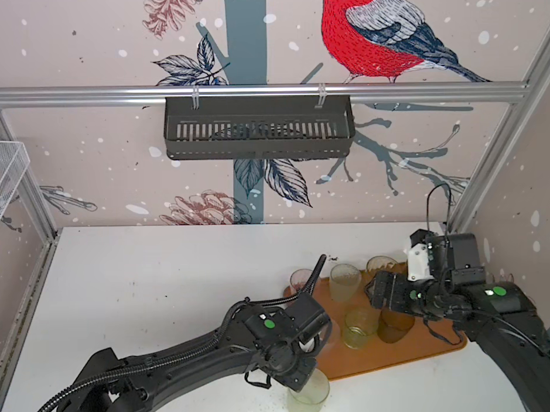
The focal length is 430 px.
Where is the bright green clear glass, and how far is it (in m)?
(360, 326), 0.993 m
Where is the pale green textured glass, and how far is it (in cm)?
(344, 278), 105.8 cm
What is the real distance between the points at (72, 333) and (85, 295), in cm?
11.2
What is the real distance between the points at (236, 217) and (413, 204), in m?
0.507
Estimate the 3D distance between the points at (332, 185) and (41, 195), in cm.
80.3
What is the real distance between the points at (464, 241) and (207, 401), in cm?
58.3
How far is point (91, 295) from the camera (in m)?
1.084
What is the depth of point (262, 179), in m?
1.158
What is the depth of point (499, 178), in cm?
109.1
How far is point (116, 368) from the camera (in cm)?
47.5
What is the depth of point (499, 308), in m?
0.538
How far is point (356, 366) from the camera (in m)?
0.941
